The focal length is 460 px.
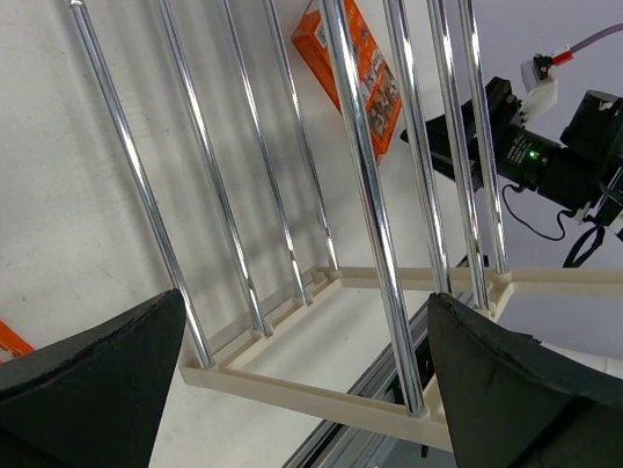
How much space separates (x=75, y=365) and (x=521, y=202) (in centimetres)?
85.7

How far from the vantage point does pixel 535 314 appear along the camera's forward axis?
898 mm

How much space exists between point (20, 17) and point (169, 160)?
0.387 ft

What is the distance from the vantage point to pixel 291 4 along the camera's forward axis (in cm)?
45.4

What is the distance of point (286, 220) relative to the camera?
43.7 centimetres

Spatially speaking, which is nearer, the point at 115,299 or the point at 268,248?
the point at 115,299

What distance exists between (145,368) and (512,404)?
8.7 cm

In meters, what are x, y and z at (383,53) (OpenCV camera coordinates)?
(0.095, -0.237, 0.602)

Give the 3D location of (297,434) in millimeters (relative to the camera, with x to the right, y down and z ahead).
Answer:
(-14, 196, 438)

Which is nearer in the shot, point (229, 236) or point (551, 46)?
point (229, 236)

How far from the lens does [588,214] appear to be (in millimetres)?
475

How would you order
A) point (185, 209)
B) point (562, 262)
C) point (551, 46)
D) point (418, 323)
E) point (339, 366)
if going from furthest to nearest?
1. point (562, 262)
2. point (551, 46)
3. point (418, 323)
4. point (339, 366)
5. point (185, 209)

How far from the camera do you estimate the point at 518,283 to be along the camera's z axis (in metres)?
0.342

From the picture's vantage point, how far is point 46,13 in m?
0.274

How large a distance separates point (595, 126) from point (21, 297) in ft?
1.623

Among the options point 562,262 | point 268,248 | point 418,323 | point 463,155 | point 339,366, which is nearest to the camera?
point 463,155

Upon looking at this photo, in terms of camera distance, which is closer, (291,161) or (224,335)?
(224,335)

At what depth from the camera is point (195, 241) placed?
353mm

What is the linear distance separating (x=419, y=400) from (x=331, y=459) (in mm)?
312

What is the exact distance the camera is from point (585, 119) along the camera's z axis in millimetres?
441

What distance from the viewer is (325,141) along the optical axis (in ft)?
1.613

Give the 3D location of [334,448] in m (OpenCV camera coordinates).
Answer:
(0.024, 0.235, 0.488)

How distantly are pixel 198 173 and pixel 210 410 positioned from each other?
0.187 meters
